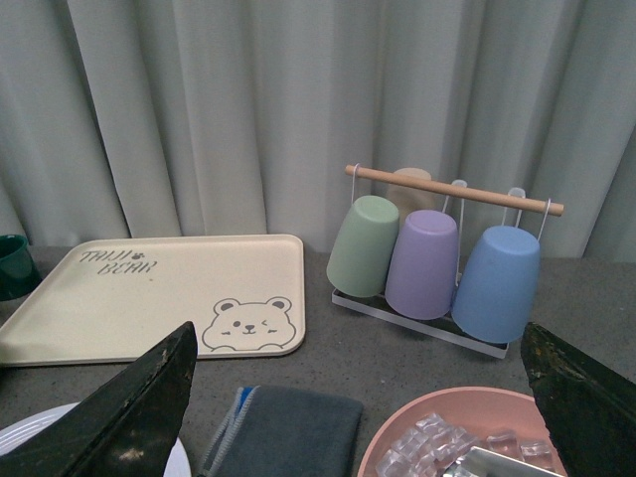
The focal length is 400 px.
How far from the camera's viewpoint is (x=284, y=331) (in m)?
0.499

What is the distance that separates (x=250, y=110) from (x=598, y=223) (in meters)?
0.582

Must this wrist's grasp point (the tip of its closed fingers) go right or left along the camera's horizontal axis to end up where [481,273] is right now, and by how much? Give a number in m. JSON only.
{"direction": "right", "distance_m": 0.157}

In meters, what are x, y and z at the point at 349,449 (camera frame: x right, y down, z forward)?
(0.028, 0.184, 0.350)

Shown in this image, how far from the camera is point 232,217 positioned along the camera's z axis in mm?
644

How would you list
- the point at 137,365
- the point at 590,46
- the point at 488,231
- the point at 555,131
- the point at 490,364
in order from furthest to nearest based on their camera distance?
the point at 555,131 → the point at 590,46 → the point at 490,364 → the point at 488,231 → the point at 137,365

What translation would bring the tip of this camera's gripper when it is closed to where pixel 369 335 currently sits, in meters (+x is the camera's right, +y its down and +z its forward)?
(0.056, 0.093, 0.396)

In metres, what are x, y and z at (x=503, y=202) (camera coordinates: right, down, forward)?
(0.211, -0.047, 0.450)

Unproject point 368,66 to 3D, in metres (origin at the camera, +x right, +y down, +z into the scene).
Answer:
(0.067, -0.238, 0.529)

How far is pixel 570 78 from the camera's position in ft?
1.812

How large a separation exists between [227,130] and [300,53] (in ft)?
0.480

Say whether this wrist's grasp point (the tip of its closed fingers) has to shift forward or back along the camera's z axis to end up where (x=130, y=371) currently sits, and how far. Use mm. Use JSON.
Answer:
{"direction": "back", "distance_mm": 21}

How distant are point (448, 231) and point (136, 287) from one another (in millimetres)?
447

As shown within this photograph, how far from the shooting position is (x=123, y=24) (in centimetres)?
49.2

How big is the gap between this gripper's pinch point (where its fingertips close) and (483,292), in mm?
341

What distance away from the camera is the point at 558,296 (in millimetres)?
569

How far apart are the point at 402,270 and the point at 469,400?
0.479ft

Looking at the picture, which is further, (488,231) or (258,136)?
(258,136)

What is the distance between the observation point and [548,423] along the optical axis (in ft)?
0.294

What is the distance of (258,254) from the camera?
647 millimetres

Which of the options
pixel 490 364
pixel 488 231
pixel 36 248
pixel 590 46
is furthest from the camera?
pixel 36 248

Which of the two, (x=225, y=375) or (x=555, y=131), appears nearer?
(x=225, y=375)

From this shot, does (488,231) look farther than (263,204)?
No

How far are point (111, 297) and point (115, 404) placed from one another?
0.561m

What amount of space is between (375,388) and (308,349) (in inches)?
3.67

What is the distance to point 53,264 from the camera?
63.9 cm

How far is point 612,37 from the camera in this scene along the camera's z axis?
0.509 metres
